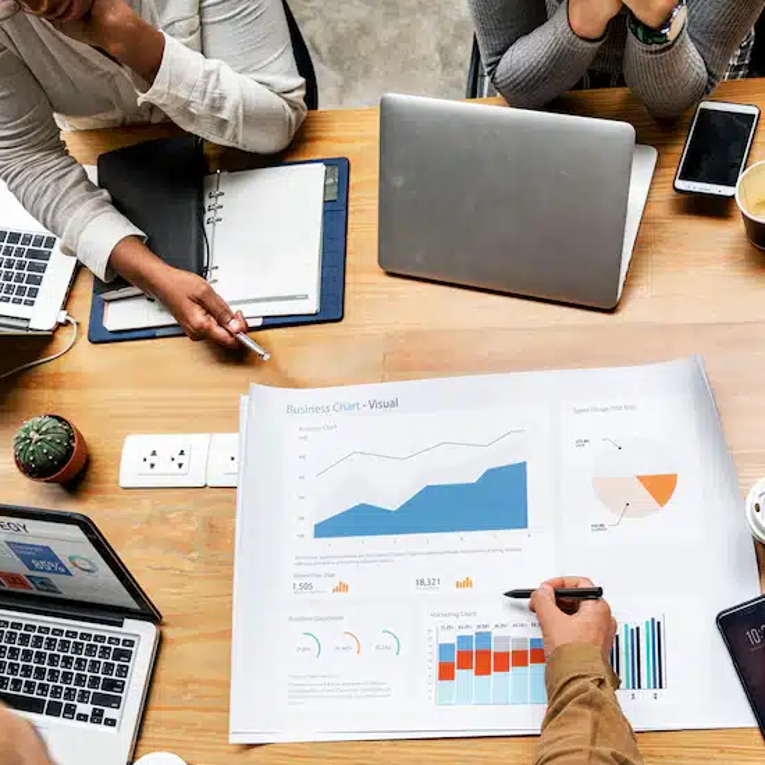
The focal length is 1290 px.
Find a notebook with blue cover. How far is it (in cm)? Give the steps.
Pixel: (327, 267)
Endpoints: (93, 341), (348, 232)
Apparent size = sqrt((348 - 93)**2 + (341 - 232)**2) = 277 px
Actual size ~ 33.3 cm
Distance = focal length * actual size / apparent size = 1290 * 33.3 / 277 = 155.1 cm
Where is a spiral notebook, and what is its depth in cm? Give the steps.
Pixel: (253, 248)
Endpoints: (106, 330), (324, 191)
Apparent size = sqrt((324 - 106)**2 + (330 - 191)**2) = 259 px
Actual size ~ 31.4 cm
Distance = focal length * actual size / apparent size = 1290 * 31.4 / 259 = 156.4 cm
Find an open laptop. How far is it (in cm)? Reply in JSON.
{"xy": [34, 622], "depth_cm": 143.7}
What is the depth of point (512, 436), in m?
1.435
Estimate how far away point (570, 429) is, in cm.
142.5
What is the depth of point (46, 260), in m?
1.608
